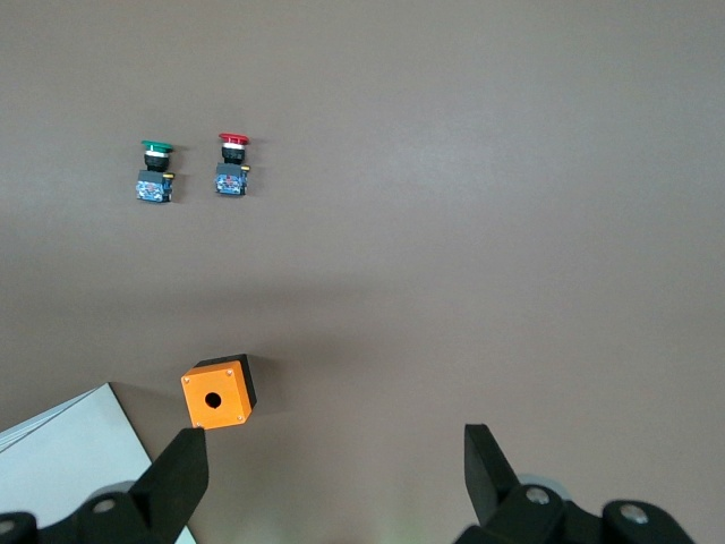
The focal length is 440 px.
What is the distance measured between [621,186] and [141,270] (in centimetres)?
68.1

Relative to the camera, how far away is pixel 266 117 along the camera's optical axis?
1.937ft

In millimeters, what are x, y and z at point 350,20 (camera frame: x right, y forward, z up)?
(-19, 571, 331)

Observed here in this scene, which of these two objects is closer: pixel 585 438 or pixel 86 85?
pixel 86 85

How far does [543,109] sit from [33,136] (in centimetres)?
69.5

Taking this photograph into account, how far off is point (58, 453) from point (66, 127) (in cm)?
42.4

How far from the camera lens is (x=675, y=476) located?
652 millimetres

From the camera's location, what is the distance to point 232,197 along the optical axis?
0.607 meters

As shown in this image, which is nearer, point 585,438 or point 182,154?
point 182,154

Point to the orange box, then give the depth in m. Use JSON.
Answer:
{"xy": [219, 393], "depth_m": 0.580}

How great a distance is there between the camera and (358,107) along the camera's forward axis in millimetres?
586

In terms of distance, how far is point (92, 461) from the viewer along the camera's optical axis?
0.551 meters

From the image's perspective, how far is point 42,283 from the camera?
0.626 m

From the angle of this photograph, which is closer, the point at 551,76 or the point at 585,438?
the point at 551,76

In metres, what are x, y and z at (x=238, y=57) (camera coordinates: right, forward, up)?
(-0.169, 0.580, 0.288)

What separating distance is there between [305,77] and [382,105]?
0.109m

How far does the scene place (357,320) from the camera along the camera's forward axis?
2.061 ft

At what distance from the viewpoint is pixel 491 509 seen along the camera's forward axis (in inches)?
4.68
